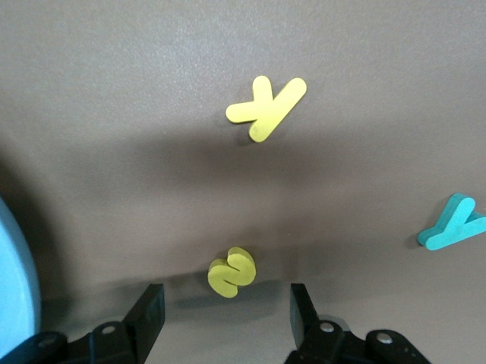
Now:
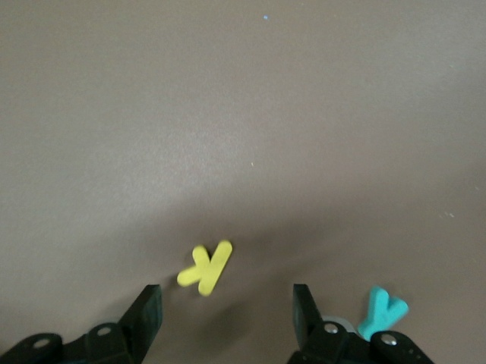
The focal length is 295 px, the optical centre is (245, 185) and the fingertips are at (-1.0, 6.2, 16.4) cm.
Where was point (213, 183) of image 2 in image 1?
out of view
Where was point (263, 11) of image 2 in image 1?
out of view
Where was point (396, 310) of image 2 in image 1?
[475, 225]
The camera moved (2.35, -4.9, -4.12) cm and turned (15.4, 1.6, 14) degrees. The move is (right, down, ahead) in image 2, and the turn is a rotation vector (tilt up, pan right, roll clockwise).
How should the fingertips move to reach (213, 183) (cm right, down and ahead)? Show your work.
In image 1: out of view, so can't triangulate
Estimated depth ≈ 18.3 cm
Right of the camera = (x − centre x) × depth ÷ focal length = (213 − 245) × 18.3 ÷ 295 = -2.0 cm
Down from the camera = (y − centre y) × depth ÷ focal length = (183 − 185) × 18.3 ÷ 295 = -0.1 cm
From the fingertips = (right, down, depth) − fingertips = (-2.0, -0.1, 18.3) − (-1.0, 6.2, 16.4) = (-1.0, -6.3, 1.9) cm
If I closed now, would that point be between the fingertips? no
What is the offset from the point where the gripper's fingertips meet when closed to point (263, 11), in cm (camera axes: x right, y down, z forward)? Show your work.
In image 1: out of view, so can't triangulate
Estimated depth ≈ 19.1 cm
Right of the camera = (x − centre x) × depth ÷ focal length = (263 − 245) × 19.1 ÷ 295 = 1.2 cm
Down from the camera = (y − centre y) × depth ÷ focal length = (11 − 185) × 19.1 ÷ 295 = -11.3 cm
From the fingertips = (right, down, depth) − fingertips = (1.2, -11.3, 19.1) − (-1.0, 6.2, 16.4) = (2.2, -17.5, 2.7) cm
If I closed now, would that point be between the fingertips? no
